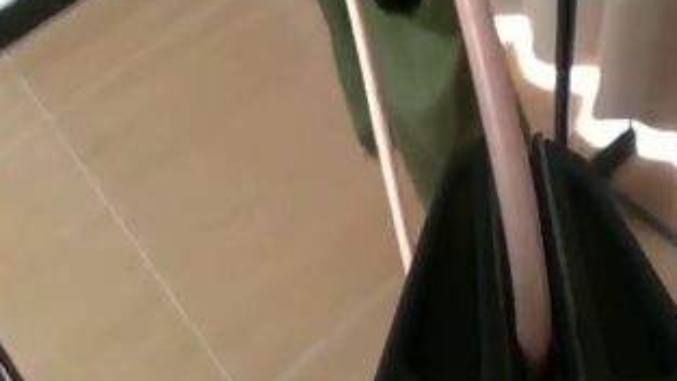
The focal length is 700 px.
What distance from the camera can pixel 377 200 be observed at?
1.272 m

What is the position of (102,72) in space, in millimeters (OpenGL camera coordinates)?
(-498, 255, -1638)

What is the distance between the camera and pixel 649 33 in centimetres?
94.4

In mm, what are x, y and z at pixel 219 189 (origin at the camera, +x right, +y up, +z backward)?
(-214, 1, -1384)

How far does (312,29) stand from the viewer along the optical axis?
59.56 inches

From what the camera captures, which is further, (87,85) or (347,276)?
(87,85)

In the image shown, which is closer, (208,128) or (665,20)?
(665,20)

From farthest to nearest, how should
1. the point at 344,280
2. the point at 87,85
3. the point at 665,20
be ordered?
the point at 87,85 > the point at 344,280 > the point at 665,20

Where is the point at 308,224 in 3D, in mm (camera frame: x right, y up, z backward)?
(-47, -60, -1287)

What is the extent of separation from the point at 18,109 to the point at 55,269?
433 millimetres

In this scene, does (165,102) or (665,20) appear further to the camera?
(165,102)

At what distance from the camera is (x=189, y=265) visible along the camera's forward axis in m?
1.321

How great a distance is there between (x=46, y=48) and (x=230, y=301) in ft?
2.725

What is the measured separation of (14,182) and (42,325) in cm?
34.5

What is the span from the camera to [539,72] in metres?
1.226

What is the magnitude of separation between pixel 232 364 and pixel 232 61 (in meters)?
0.651

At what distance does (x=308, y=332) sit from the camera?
118.5 cm

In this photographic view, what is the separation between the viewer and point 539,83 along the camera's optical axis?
1.239 m

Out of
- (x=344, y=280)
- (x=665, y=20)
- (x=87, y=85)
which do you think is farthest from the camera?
(x=87, y=85)

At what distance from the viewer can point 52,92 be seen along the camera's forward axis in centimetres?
164.6

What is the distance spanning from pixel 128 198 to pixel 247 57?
0.370 meters

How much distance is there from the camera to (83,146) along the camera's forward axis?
1544 mm

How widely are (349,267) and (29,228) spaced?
2.162 ft
